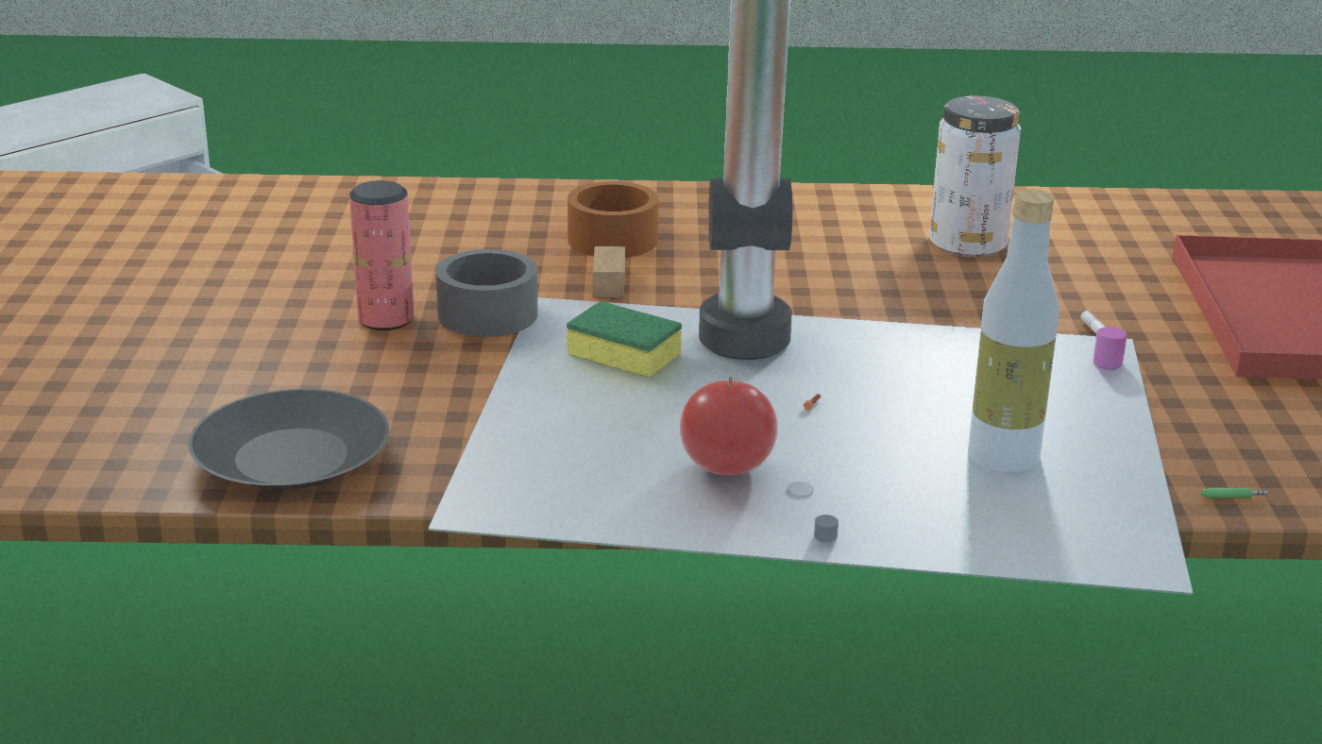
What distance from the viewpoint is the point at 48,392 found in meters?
1.566

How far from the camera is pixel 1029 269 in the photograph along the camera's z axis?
1.397m

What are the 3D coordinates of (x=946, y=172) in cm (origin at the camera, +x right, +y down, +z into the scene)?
(29.3, -20.5, 183.2)

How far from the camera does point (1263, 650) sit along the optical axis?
2352mm

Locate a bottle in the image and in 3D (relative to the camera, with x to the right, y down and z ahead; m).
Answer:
(1017,346), at (0.282, -0.021, 1.414)

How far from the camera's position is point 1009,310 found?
4.610ft

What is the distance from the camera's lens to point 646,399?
1568 mm

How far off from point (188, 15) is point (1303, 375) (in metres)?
3.669

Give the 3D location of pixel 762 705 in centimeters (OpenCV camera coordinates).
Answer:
(12.7, 41.7, 223.1)

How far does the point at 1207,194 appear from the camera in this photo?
203.4cm

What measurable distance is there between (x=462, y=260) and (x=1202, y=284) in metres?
0.724

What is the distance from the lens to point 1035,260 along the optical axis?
1.395 metres

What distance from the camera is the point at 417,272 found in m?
1.806

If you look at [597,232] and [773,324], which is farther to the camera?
[597,232]

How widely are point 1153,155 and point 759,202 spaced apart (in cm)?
266.3

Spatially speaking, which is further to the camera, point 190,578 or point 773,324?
point 190,578

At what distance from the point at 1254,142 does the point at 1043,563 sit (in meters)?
3.040

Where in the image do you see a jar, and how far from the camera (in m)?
(974, 176), 1.815 m

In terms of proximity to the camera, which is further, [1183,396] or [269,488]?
[1183,396]
